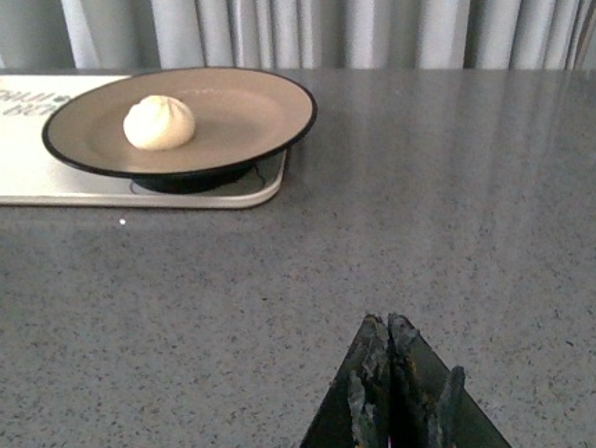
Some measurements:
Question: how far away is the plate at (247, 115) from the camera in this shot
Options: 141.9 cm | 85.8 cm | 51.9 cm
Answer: 51.9 cm

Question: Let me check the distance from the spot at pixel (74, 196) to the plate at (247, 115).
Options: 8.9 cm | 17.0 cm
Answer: 17.0 cm

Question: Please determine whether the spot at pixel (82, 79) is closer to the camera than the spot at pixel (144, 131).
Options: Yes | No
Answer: No

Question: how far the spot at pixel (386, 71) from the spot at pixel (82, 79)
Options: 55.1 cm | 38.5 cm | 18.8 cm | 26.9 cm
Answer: 38.5 cm

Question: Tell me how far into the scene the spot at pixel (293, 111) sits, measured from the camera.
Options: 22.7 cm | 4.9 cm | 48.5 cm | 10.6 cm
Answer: 48.5 cm

